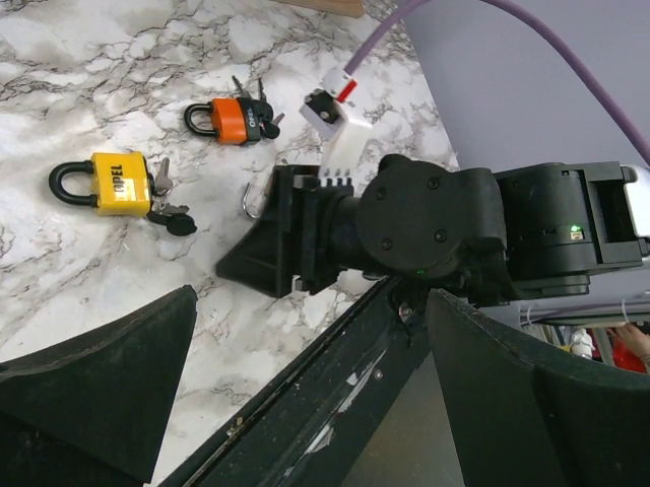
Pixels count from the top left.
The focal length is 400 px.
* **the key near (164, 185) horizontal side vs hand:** left
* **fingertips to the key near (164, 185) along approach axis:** 18.0 cm
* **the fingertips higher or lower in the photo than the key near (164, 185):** lower
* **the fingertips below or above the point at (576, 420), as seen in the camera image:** above
